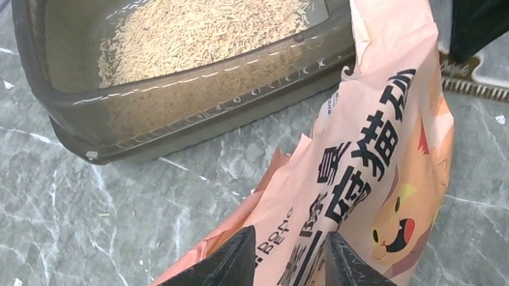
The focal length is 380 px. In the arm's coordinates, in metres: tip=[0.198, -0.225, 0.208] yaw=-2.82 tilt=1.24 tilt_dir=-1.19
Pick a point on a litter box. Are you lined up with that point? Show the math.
Litter box: at (69, 2)
Spot straight below the gripper: (300, 250)
Gap right in the image ≈ -0.290 m
Gap up in the image ≈ 0.307 m
Image right, in the arm's axes = (cos(yaw), sin(yaw)) = (cos(-2.82), sin(-2.82)) = (-0.949, -0.316)
Image up, in the arm's axes = (-sin(yaw), cos(yaw)) = (0.316, -0.949)
Move = gap right * image right + gap up * image up = -0.290 * (-0.949, -0.316) + 0.307 * (0.316, -0.949) = (0.372, -0.200) m
New position = tip + move = (0.198, -0.225) + (0.372, -0.200) = (0.570, -0.425) m
Length of the move = sqrt(0.372^2 + (-0.200)^2) = 0.422 m
Lined up (within 0.02 m)? 0.422 >= 0.02, so no
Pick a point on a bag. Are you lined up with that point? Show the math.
Bag: at (368, 179)
Spot straight below the gripper: (300, 250)
Gap right in the image ≈ 0.031 m
Gap up in the image ≈ 0.032 m
Image right, in the arm's axes = (cos(yaw), sin(yaw)) = (cos(-2.82), sin(-2.82)) = (-0.949, -0.316)
Image up, in the arm's axes = (-sin(yaw), cos(yaw)) = (0.316, -0.949)
Move = gap right * image right + gap up * image up = 0.031 * (-0.949, -0.316) + 0.032 * (0.316, -0.949) = (-0.019, -0.040) m
New position = tip + move = (0.198, -0.225) + (-0.019, -0.040) = (0.179, -0.265) m
Length of the move = sqrt((-0.019)^2 + (-0.040)^2) = 0.044 m
Lined up (within 0.02 m)? 0.044 >= 0.02, so no
